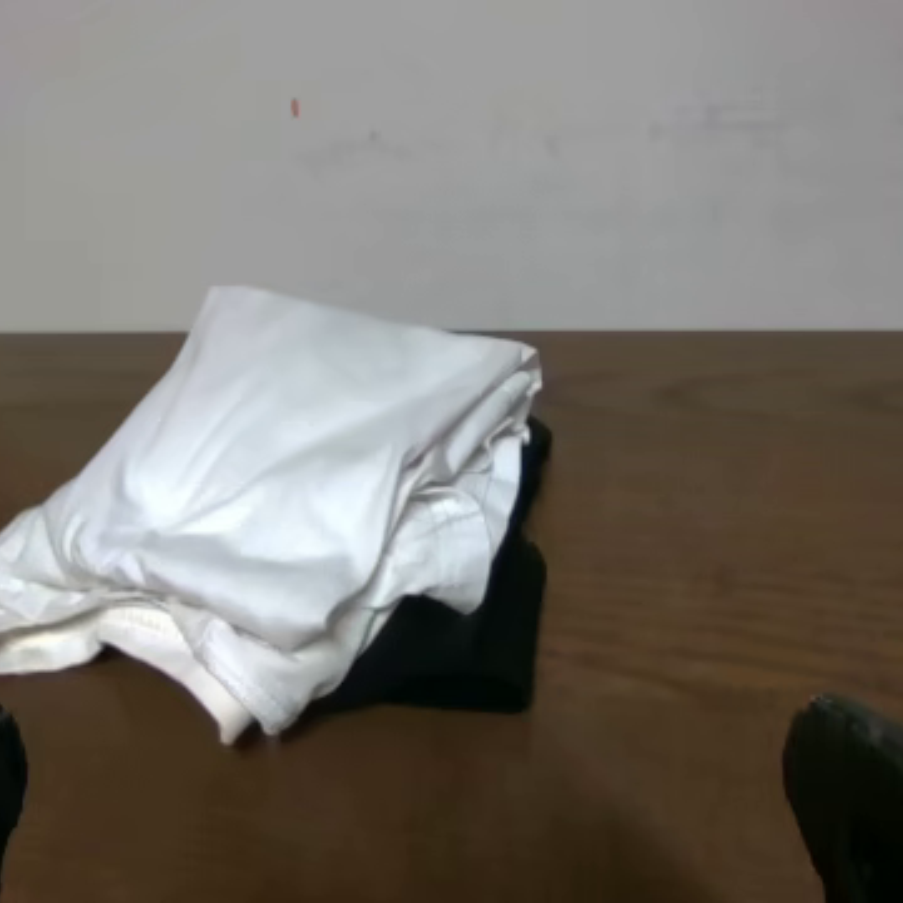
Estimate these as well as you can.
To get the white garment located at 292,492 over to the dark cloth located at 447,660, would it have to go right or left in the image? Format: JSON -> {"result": "right"}
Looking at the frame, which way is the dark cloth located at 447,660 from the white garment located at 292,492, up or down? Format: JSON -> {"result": "down"}
